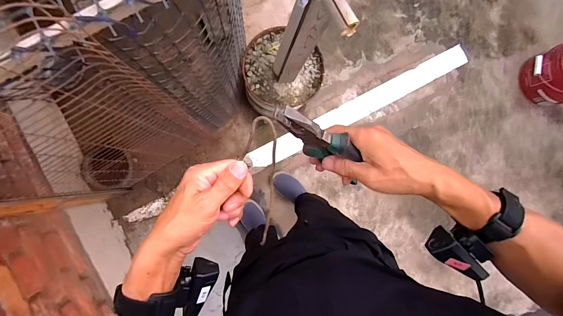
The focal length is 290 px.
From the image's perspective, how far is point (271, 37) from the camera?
3.432 feet

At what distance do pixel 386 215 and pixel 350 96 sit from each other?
0.593 metres

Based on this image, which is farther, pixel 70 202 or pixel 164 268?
pixel 70 202

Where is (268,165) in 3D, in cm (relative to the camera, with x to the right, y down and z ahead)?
(-5.9, 3.6, 135.9)

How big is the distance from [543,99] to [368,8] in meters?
0.965

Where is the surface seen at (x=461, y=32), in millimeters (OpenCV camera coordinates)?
(893, -624, 1461)

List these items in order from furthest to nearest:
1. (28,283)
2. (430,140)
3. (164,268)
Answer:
(430,140), (28,283), (164,268)

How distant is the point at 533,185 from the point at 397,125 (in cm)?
77.9

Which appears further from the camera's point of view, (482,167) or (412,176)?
(482,167)

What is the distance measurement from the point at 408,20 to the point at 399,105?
42.5cm

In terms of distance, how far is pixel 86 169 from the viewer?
1216 mm

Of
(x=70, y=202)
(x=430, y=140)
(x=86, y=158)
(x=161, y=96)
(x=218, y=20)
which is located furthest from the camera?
(x=430, y=140)

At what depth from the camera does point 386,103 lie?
4.671 ft

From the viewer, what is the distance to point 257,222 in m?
1.345

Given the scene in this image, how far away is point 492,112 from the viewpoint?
1461 mm

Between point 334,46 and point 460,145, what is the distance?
78.8cm

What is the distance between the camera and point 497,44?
59.14 inches

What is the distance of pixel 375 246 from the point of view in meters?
0.508

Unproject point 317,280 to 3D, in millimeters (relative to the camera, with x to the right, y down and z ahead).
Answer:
(43, 147, 352)

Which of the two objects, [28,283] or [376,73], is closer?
[28,283]

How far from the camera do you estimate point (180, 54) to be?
0.525 m

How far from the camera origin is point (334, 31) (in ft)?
4.433

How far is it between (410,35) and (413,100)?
0.320m
